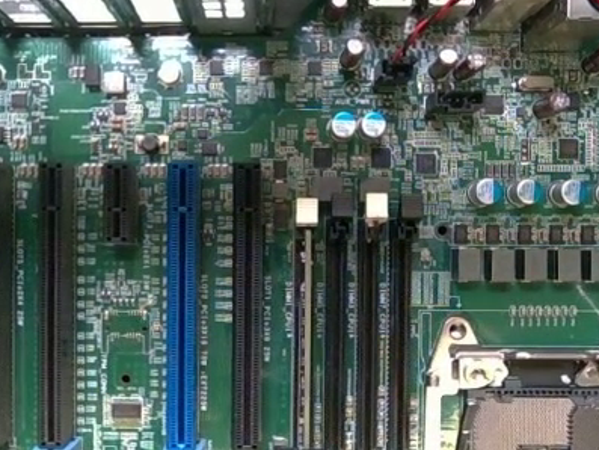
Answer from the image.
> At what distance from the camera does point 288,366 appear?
7.5 inches
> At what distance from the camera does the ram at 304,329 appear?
7.5 inches
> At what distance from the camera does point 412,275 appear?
7.7 inches
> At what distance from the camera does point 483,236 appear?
7.7 inches
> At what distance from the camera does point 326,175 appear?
7.7 inches
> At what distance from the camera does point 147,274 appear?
7.5 inches
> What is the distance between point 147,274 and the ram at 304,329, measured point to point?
2.1 inches
